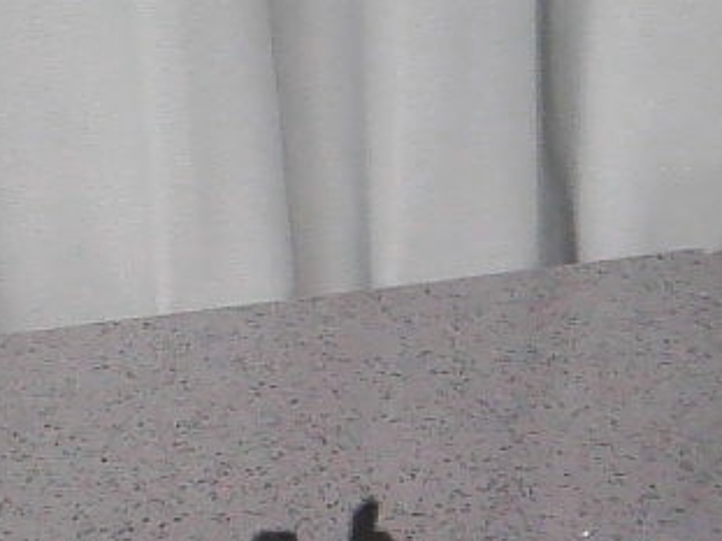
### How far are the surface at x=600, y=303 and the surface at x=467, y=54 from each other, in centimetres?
13.8

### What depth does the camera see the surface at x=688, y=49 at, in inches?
22.1

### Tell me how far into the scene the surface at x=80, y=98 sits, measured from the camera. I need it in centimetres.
51.8

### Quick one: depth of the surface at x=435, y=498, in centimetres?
43.3

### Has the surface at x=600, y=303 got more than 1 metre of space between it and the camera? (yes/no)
No.

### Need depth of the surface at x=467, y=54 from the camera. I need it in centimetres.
54.7

